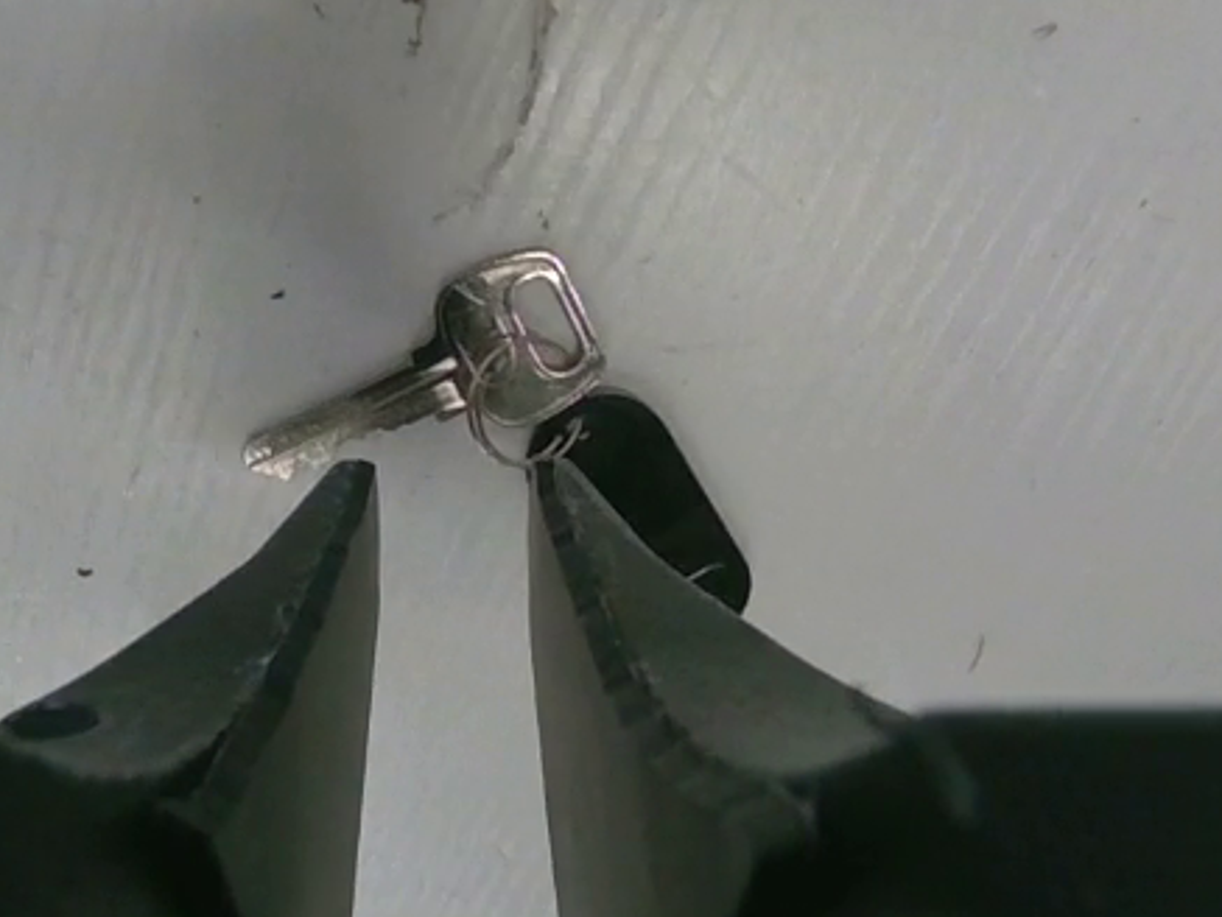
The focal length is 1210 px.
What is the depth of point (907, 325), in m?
0.178
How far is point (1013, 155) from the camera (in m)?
0.170
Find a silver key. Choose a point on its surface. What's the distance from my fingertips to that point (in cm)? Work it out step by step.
Where the fingertips would meet: pixel (450, 482), depth ≈ 14.9 cm
Silver key: pixel (487, 367), depth ≈ 17.2 cm
Forward = object depth − fingertip depth = 17.2 − 14.9 = 2.3 cm
Right of the fingertips ≈ 0.5 cm
Down from the fingertips ≈ -1.4 cm
Distance = √(forward² + right² + down²) = √(2.3² + 0.5² + (-1.4)²) = 2.7 cm
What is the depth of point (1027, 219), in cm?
17.4
